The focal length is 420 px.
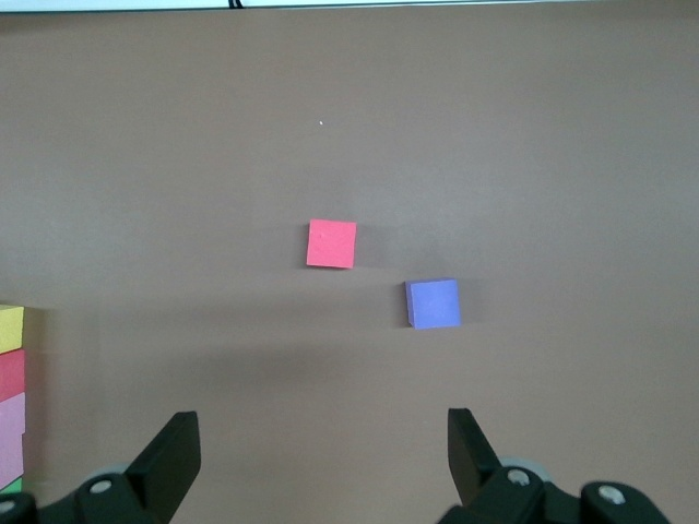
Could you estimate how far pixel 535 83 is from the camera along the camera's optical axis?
595mm

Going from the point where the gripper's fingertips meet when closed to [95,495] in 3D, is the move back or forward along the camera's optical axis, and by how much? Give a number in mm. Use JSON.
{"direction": "back", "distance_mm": 64}

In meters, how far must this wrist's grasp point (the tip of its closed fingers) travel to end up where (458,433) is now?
0.054

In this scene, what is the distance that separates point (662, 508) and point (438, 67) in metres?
0.714

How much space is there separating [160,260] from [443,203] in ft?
1.349

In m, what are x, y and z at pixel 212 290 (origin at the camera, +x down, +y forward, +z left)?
(0.039, 0.600, 0.199)

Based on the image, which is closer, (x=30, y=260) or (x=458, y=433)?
(x=458, y=433)

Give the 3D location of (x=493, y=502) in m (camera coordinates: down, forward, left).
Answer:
(0.054, 0.095, -0.032)

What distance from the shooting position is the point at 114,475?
0.349ft

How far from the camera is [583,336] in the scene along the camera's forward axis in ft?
1.982

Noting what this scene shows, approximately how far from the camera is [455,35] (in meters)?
0.594

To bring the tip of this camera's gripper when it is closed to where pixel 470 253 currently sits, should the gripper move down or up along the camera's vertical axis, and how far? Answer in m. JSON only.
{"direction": "up", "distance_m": 0.074}

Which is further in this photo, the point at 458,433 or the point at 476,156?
the point at 476,156

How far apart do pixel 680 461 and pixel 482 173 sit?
509 mm

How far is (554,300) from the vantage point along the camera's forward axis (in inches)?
23.74

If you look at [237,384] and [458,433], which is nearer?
[458,433]

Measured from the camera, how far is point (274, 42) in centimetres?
59.3

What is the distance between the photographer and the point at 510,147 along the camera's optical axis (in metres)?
0.598

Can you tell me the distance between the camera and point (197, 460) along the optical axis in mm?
145

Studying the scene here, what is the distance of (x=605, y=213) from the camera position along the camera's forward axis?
0.600 metres

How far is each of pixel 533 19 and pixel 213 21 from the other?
0.453 meters

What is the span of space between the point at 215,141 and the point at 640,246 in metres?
0.624

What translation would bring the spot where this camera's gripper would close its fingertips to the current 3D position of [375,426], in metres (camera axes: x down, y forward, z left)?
(0.174, 0.443, -0.044)

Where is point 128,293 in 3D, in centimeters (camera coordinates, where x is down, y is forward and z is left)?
(4.2, 60.0, 31.9)

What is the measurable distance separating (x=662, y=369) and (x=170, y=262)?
28.48 inches
